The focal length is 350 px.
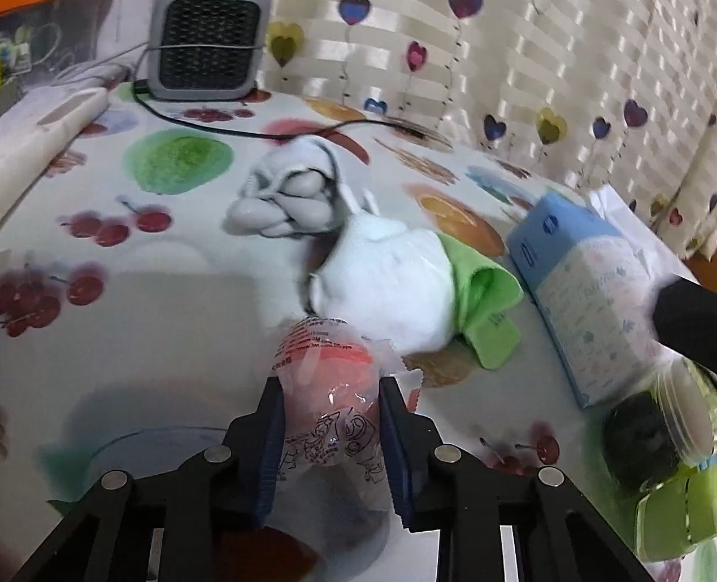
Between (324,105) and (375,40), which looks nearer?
(324,105)

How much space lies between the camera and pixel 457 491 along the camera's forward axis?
0.066m

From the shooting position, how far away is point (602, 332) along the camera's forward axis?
164 millimetres

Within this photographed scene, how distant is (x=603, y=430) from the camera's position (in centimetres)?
16.9

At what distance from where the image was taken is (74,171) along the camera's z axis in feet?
0.568

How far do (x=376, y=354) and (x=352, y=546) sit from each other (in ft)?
0.233

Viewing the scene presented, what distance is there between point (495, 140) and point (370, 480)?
1.997 feet

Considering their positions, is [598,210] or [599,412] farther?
[598,210]

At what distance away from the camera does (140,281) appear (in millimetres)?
139

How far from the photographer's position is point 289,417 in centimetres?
10.7

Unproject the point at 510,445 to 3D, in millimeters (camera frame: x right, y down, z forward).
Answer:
(74, 73, 144)

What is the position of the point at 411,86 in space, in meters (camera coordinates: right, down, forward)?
(0.087, -0.315, 0.470)

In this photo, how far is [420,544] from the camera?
104 mm

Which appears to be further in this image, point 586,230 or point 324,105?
point 324,105

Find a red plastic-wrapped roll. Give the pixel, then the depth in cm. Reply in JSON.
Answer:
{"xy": [326, 383], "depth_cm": 11.0}

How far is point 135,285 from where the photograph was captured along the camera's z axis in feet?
0.449

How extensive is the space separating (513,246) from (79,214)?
0.968 ft

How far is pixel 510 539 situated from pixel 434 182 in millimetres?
279
